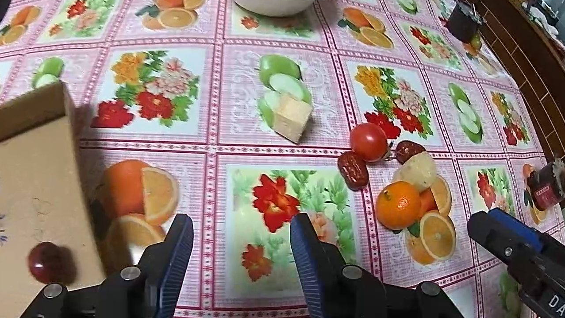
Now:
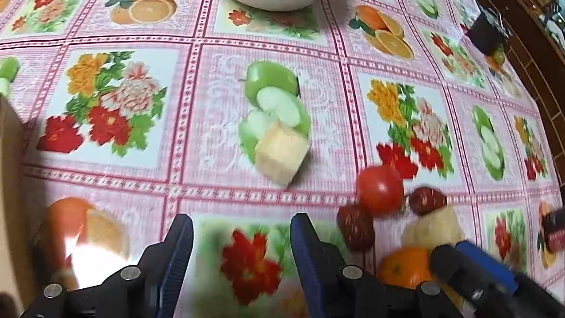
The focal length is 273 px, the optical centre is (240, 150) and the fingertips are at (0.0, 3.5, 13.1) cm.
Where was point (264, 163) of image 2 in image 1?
[280, 125]
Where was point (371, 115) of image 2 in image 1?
[359, 92]
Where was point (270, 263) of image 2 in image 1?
[291, 198]
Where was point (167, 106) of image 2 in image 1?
[201, 89]
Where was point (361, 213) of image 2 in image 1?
[356, 158]
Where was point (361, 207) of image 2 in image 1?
[356, 154]
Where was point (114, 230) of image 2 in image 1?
[167, 181]
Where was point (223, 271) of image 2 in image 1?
[255, 206]
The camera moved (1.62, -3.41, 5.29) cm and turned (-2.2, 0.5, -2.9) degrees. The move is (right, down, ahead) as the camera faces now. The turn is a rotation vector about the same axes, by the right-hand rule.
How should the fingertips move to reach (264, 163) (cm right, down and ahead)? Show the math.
In image 1: (280, 125)
Lens distortion: small
With the camera's turn undone = (280, 125) rotated by (2.2, -0.5, 2.9) degrees = (279, 116)
Shift in y = 116 − 163 = -47 px
Pixels from centre = 116 − 150 = -34 px
Depth = (focal length × move down − pixels from centre × move ahead) ÷ shift = (273 × (-3.41) − (-34) × 5.29) ÷ (-47) = (-930.93 − (-179.86)) ÷ (-47) = -751.07 ÷ (-47) = 16.0 cm
Right of the camera = (x − centre x) × depth ÷ focal length = (264 − 240) × 16.0 ÷ 273 = 1.4 cm
Down from the camera = (y − centre y) × depth ÷ focal length = (163 − 150) × 16.0 ÷ 273 = 0.8 cm
From the fingertips = (right, down, depth) − fingertips = (1.4, 0.8, 16.0) − (0.0, 3.5, 13.1) = (1.4, -2.7, 2.9) cm
Would the fingertips close on that exact spot? no
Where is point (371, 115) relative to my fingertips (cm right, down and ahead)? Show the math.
In image 1: (359, 92)
Lens distortion: too large to triangulate
Depth ≈ 19.6 cm
Right of the camera ≈ 10.3 cm
Down from the camera ≈ -2.7 cm
From the fingertips = (right, down, depth) − fingertips = (10.3, -2.7, 19.6) − (0.0, 3.5, 13.1) = (10.3, -6.2, 6.5) cm
Would the fingertips close on that exact spot? no
